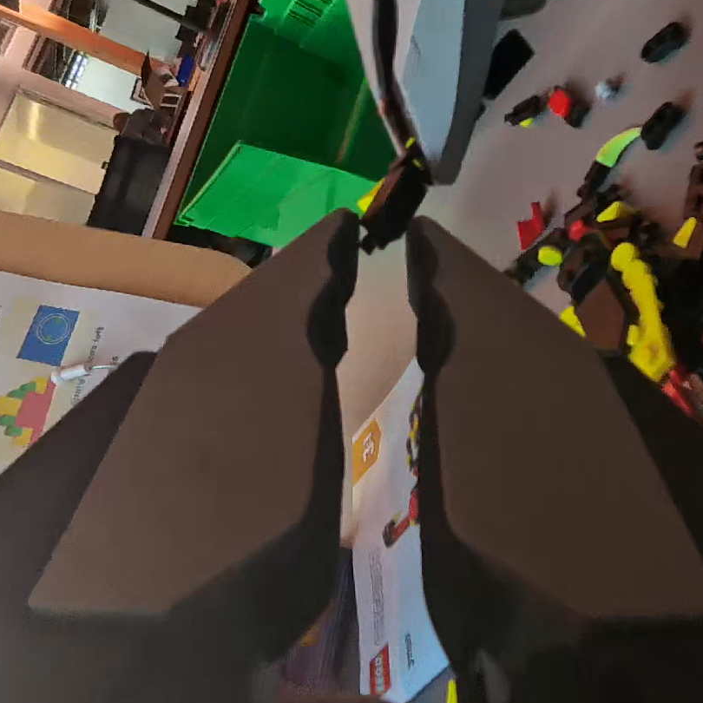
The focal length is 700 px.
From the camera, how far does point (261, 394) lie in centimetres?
9.0

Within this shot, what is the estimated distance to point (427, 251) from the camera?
117 millimetres

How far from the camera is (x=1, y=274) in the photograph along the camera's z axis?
1.294 ft

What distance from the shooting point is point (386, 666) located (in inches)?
10.16

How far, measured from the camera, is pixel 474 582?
7.2 centimetres
